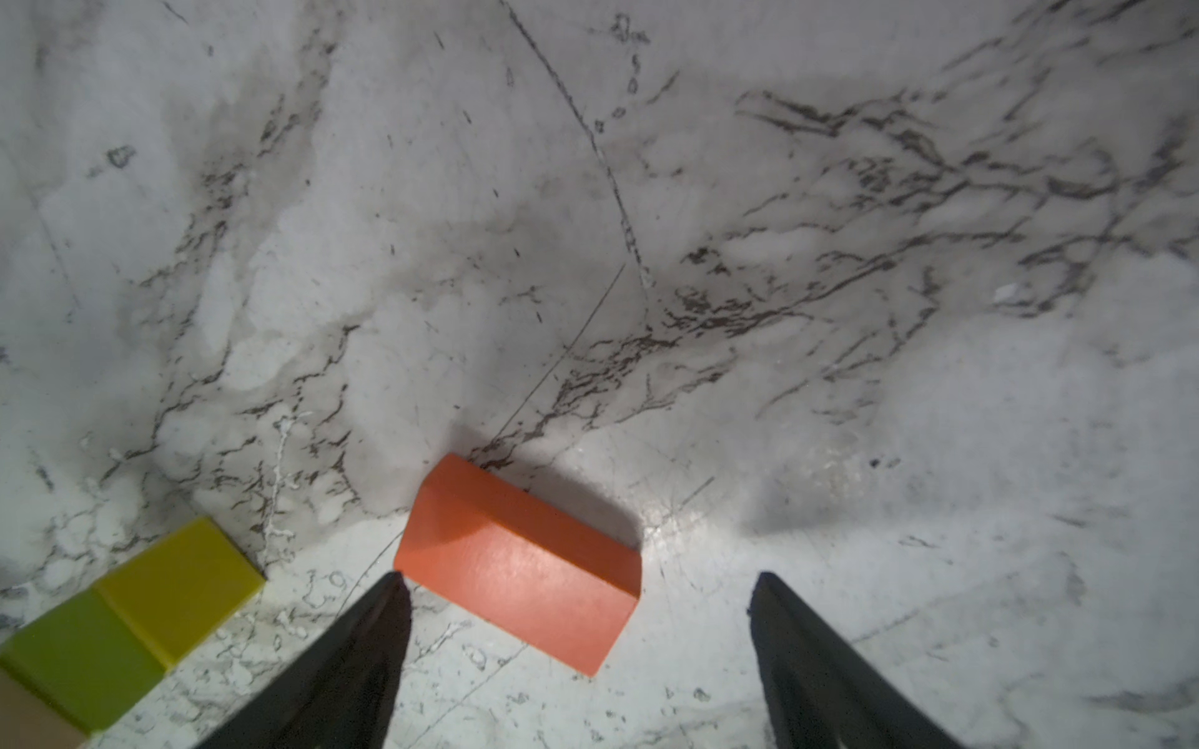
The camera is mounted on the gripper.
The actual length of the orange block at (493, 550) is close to 60mm.
